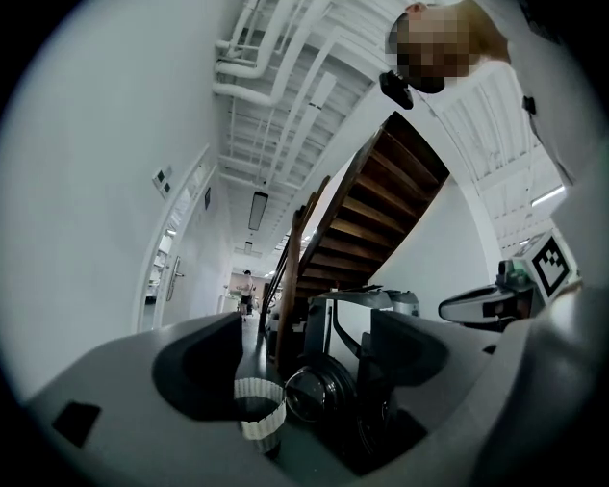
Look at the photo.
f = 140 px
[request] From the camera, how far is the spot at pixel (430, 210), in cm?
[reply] ~152.5 centimeters.
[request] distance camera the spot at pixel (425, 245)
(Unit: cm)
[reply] ~153.5 centimeters.
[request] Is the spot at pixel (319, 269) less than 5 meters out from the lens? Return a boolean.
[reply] True
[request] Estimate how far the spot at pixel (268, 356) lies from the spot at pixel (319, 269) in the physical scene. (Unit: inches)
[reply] ~61.1 inches.
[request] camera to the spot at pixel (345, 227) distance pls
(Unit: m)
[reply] ~1.632 meters.
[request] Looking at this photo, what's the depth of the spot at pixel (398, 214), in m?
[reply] ~1.678 meters.
